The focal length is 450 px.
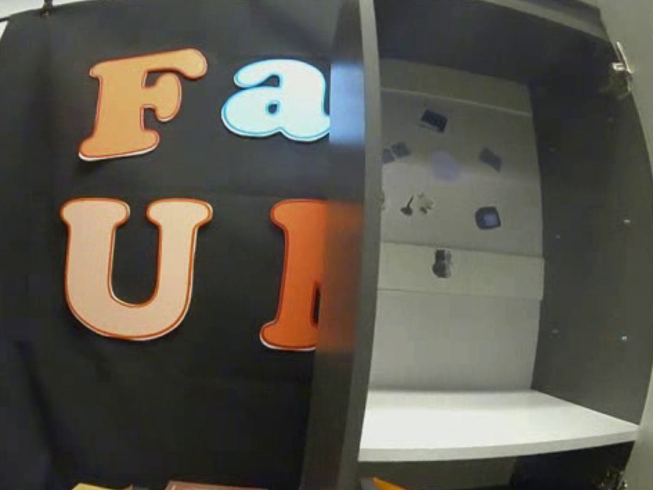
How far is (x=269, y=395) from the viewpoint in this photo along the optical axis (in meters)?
0.757

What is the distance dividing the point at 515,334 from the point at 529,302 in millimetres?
64

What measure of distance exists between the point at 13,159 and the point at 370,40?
82.0 centimetres

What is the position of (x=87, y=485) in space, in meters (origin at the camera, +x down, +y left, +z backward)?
(0.567, 0.481, -0.694)

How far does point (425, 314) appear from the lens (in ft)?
2.189

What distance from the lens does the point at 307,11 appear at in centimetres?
94.0

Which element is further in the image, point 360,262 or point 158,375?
point 158,375

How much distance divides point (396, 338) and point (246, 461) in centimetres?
40.3

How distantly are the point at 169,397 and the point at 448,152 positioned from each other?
27.93 inches

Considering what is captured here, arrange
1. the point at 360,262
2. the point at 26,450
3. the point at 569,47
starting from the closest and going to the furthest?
the point at 360,262 → the point at 569,47 → the point at 26,450

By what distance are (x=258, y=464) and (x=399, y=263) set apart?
0.500 m

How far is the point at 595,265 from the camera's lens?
548mm

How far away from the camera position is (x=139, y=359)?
752 mm

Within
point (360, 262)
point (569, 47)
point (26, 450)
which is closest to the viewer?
point (360, 262)

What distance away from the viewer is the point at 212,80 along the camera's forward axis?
2.856ft

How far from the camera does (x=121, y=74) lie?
33.53 inches

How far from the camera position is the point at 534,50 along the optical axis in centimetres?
58.6

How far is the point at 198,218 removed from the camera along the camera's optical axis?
80.8 centimetres

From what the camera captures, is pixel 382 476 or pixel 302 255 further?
pixel 302 255

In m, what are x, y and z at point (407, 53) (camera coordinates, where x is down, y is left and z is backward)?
(-0.371, -0.150, -0.687)

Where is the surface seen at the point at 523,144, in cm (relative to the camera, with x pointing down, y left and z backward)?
(-21.2, -36.4, -73.7)

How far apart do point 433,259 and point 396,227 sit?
0.081m

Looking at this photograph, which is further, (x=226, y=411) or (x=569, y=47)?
(x=226, y=411)
